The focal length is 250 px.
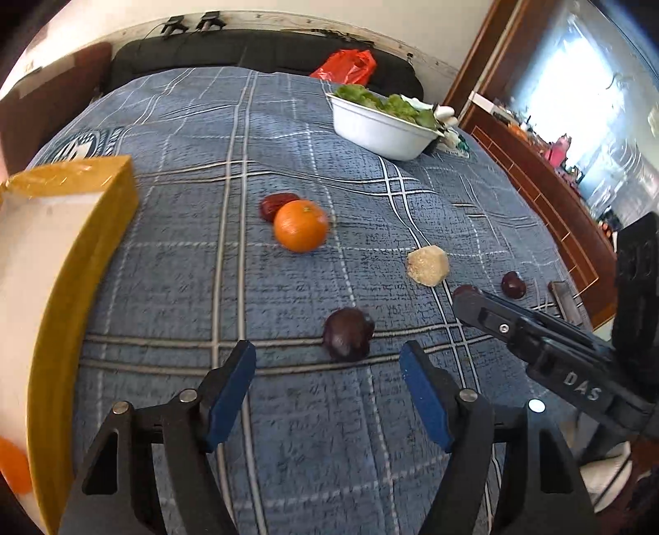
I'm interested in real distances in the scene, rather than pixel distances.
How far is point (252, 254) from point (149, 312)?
7.7 cm

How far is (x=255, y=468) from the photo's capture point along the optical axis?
0.302 feet

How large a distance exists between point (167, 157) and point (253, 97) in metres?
0.23

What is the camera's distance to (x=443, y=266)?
169 millimetres

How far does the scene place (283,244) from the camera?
162 mm

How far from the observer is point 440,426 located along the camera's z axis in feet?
0.21

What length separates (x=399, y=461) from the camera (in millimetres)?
108

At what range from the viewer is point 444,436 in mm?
60

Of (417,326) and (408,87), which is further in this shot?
(408,87)

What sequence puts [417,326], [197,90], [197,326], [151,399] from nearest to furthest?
[151,399], [197,326], [417,326], [197,90]

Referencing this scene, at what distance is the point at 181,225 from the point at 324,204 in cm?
11.0

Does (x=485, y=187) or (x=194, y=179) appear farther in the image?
(x=485, y=187)

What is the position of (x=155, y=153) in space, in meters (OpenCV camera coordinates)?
(-0.172, -0.123, 0.186)

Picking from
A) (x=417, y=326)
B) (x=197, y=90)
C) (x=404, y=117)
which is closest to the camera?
(x=417, y=326)

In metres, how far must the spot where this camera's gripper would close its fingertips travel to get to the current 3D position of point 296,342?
0.02

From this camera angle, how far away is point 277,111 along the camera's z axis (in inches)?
11.82

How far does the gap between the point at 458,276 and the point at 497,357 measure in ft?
0.26

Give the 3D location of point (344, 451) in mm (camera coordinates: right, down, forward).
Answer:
(8, 89, 108)

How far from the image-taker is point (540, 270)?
0.26 meters

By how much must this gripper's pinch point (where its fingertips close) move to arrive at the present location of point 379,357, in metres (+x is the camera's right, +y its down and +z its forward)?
(0.031, 0.013, 0.013)

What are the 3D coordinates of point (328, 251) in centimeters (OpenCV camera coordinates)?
(0.0, -1.8, 17.9)

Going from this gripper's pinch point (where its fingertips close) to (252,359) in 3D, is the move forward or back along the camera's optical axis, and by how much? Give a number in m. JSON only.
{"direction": "back", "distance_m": 0.025}

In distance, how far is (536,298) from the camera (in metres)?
0.21

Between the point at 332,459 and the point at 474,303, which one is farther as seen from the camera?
the point at 474,303

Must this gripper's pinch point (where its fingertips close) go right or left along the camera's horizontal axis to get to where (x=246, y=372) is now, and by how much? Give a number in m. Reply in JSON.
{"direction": "left", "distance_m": 0.034}

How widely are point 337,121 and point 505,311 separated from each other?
256mm

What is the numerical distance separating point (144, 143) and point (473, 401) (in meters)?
0.33
